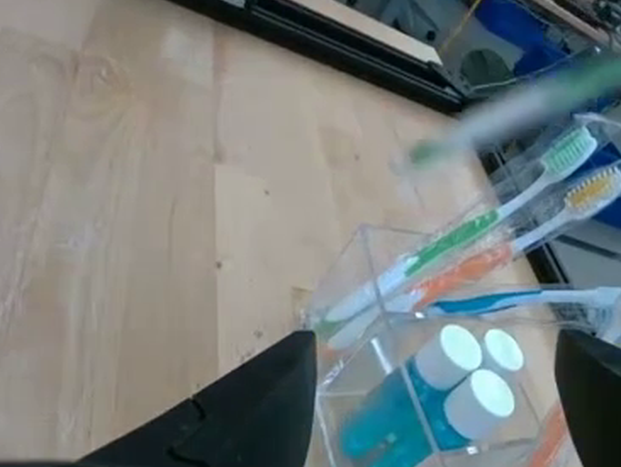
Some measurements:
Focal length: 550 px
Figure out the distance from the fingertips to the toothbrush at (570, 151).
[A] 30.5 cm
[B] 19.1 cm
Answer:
B
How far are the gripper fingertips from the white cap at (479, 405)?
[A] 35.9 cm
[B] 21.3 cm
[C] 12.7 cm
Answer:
C
